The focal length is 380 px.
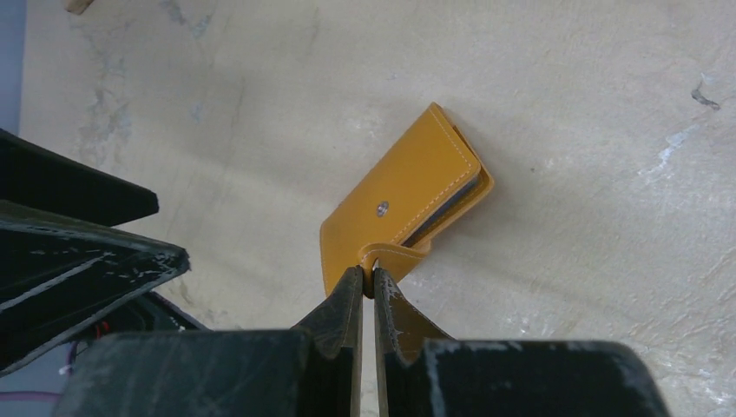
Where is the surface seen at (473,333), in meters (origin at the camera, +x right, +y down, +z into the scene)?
(0.058, 0.070, 0.221)

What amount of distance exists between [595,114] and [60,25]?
54.6cm

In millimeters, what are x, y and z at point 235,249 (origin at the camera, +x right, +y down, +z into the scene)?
(-115, 30, 311)

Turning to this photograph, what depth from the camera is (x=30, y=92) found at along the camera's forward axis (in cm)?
46.4

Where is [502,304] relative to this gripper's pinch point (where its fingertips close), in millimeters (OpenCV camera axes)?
(74, 25, 64)

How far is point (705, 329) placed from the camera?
0.559 ft

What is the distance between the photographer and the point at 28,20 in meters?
0.454

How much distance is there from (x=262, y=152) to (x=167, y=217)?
13.4 centimetres

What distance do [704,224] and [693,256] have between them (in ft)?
0.050

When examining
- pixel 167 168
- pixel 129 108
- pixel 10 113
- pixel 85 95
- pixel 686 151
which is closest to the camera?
pixel 686 151

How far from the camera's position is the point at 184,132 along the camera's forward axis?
0.331m

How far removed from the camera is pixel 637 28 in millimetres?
175

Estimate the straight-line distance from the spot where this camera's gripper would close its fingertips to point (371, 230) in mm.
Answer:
47

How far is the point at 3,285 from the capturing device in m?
0.132

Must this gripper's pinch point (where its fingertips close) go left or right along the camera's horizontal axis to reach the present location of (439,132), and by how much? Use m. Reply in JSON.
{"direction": "right", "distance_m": 0.033}

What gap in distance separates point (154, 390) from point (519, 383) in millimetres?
29

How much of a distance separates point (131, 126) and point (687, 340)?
0.456 metres

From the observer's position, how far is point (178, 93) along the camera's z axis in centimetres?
33.2

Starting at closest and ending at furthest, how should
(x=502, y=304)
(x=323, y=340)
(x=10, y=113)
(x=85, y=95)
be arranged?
(x=323, y=340) → (x=502, y=304) → (x=85, y=95) → (x=10, y=113)

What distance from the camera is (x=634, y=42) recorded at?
0.176 metres

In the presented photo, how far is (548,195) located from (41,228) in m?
0.220

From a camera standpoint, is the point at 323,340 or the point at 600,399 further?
the point at 323,340

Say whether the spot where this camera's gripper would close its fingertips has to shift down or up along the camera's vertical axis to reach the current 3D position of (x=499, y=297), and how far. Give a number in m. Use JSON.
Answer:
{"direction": "down", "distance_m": 0.021}

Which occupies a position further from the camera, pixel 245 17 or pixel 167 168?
pixel 167 168

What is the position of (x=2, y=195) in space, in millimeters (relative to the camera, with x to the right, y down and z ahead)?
(-178, -9, 178)

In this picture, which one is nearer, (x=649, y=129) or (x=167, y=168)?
(x=649, y=129)

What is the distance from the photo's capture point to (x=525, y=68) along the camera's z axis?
19.9 cm
